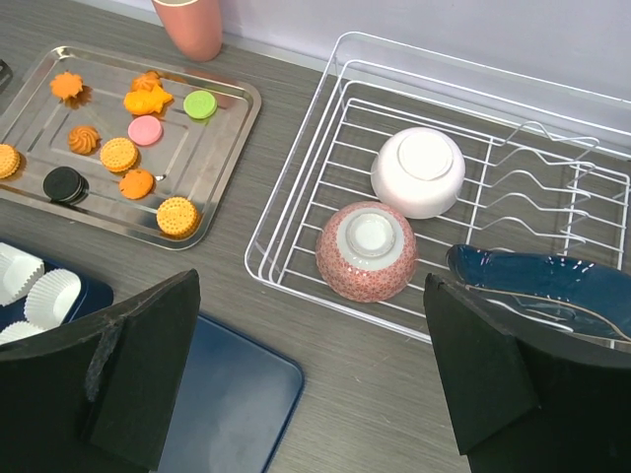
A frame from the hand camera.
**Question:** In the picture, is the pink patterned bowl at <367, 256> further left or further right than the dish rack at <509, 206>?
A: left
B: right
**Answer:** A

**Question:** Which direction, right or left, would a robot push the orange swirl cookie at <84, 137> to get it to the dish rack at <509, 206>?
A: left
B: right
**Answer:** B

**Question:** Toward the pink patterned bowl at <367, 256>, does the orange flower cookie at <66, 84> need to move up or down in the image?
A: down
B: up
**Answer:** A

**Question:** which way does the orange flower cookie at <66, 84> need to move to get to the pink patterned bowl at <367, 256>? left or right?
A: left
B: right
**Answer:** B

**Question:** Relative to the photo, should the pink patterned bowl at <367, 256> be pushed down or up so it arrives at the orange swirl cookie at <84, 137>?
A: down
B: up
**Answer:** B

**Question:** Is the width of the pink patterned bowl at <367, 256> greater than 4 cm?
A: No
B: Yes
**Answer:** B

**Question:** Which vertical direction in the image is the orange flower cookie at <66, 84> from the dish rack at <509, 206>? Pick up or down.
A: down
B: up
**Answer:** B

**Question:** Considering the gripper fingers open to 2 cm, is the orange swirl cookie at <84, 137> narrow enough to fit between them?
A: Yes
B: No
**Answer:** B

